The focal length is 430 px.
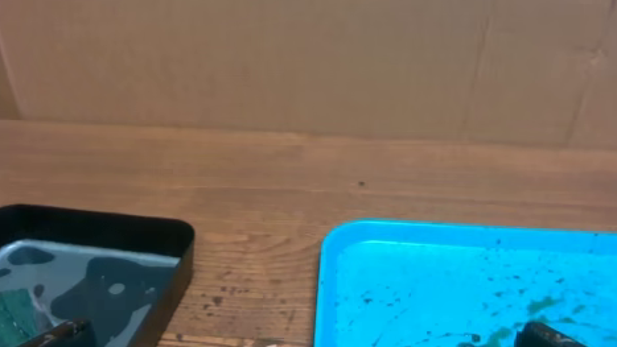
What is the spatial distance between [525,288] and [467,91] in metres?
0.316

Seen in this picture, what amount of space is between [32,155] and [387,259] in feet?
1.529

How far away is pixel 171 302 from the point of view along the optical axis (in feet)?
0.992

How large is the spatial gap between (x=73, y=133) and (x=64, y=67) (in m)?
0.098

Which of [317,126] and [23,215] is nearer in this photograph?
[23,215]

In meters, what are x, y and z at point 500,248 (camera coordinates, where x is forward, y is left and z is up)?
(0.386, -0.173, -0.068)

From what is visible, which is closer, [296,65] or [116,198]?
[116,198]

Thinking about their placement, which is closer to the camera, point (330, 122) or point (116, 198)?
point (116, 198)

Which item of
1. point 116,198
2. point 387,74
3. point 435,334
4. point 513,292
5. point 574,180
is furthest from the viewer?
point 387,74

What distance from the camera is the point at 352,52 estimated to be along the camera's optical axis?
1.877ft

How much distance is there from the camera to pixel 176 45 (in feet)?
1.928

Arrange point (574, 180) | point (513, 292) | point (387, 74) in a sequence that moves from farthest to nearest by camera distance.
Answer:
point (387, 74)
point (574, 180)
point (513, 292)

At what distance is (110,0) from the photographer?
0.568m

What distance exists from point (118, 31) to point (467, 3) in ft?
1.497

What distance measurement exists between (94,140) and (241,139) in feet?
0.660

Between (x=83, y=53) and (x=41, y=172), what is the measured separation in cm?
19.5

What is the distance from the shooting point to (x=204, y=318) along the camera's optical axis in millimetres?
311

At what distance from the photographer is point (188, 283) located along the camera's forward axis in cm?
33.4

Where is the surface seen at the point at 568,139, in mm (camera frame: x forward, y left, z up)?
(599, -363, 48)

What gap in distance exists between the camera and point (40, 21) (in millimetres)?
589

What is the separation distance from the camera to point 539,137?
601mm

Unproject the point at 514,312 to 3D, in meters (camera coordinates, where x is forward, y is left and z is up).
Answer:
(0.318, -0.155, -0.104)

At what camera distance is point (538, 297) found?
1.091 feet
